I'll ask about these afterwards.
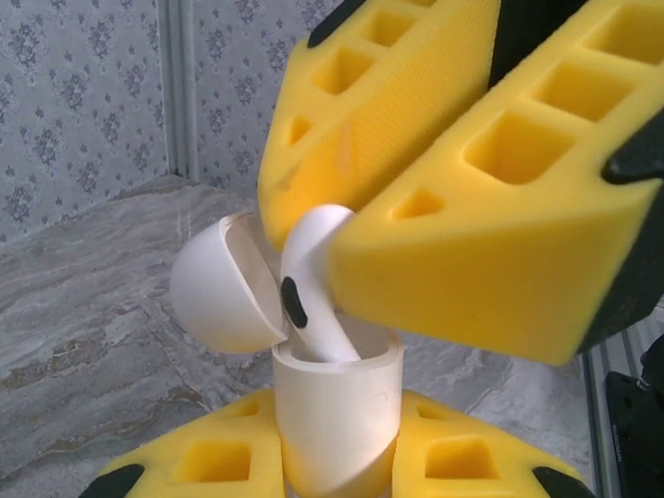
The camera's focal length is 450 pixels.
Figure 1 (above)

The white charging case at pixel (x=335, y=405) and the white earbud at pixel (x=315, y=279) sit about 1.8 cm from each other.
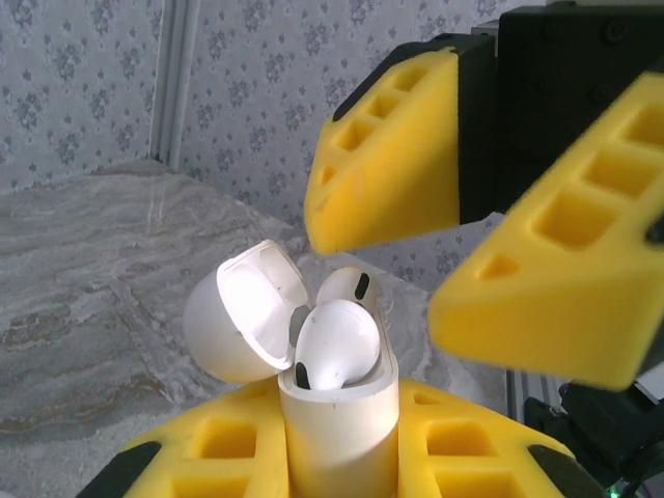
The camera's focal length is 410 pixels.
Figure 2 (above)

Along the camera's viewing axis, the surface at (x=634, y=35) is 9.4 cm out.
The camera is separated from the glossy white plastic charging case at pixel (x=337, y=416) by 6.4 cm.
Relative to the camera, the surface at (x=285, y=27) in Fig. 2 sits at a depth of 66.3 cm.
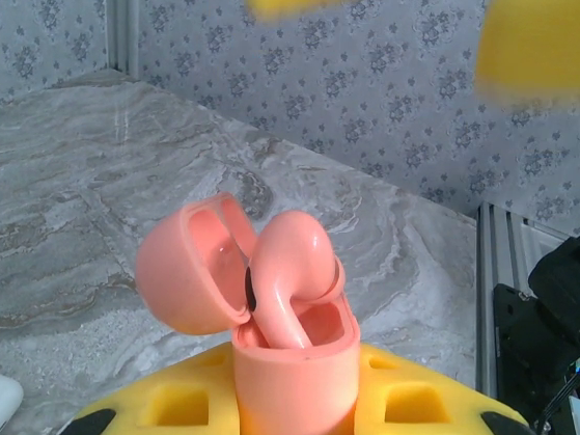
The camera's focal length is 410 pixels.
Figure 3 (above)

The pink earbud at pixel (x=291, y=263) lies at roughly 7.0 cm from the camera.
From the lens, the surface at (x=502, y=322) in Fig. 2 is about 6.9 cm away.
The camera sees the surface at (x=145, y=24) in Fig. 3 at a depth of 75.6 cm.
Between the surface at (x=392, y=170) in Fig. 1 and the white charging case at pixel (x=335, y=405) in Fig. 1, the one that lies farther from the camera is the surface at (x=392, y=170) in Fig. 1.
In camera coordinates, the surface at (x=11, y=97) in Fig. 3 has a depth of 62.4 cm.
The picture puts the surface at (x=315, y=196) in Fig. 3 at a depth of 58.9 cm.
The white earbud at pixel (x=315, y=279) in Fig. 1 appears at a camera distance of 6.6 cm.
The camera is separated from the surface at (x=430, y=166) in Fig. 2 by 12.2 cm.
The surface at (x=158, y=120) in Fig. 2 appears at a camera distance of 77.5 cm.
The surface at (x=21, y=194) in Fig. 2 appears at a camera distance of 54.9 cm.
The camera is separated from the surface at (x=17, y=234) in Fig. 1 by 60.8 cm.
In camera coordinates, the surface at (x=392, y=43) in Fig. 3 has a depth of 62.5 cm.
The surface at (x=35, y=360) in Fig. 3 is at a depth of 32.1 cm.
